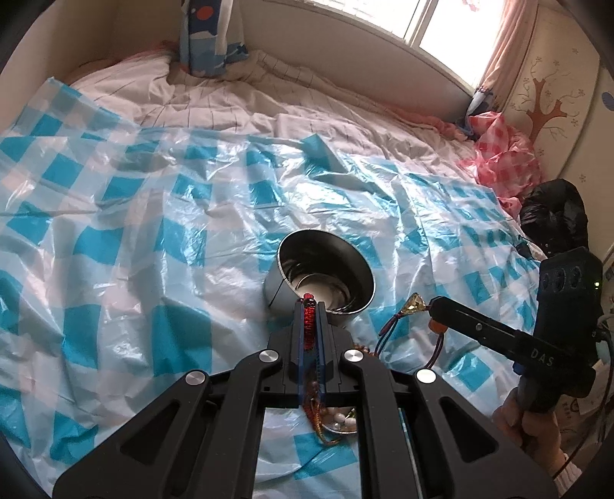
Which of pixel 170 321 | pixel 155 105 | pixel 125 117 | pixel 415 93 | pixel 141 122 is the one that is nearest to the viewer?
pixel 170 321

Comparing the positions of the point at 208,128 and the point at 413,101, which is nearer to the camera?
the point at 208,128

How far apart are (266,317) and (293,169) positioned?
28.4 cm

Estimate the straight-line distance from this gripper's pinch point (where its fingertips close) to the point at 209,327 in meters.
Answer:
0.09

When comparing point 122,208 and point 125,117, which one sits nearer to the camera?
point 122,208

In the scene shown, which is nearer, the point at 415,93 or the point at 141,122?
the point at 141,122

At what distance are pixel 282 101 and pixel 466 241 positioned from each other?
68.0 centimetres

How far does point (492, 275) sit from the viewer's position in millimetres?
348

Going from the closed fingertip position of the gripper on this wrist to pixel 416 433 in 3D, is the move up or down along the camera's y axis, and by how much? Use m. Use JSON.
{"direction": "down", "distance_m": 0.023}

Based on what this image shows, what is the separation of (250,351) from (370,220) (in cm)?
26.5

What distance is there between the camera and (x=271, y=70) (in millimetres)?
718

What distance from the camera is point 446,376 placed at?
21.1 cm

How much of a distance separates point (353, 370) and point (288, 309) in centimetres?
12.5

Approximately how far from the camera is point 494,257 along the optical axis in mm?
403

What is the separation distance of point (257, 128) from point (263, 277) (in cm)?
39.7

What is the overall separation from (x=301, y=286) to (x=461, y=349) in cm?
22.4

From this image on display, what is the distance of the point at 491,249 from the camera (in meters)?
0.43

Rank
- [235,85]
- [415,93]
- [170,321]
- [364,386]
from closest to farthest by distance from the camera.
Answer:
1. [364,386]
2. [170,321]
3. [235,85]
4. [415,93]

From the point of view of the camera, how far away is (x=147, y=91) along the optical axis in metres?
0.37

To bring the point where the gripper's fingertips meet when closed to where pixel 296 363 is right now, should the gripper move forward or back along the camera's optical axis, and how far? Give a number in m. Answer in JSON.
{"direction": "back", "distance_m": 0.054}

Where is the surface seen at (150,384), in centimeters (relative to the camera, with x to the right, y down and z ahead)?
(-11.5, 10.0, 12.7)

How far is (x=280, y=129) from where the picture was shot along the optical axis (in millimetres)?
481

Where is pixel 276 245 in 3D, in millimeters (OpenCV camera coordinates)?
(-32, -5, 265)

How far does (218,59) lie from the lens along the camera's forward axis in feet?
1.80

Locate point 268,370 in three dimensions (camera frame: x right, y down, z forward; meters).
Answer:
(-0.013, 0.042, 0.073)

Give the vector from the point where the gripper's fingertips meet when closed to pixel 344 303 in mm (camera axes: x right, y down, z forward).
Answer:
(41, 20, 107)

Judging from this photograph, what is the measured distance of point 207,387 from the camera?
62 mm
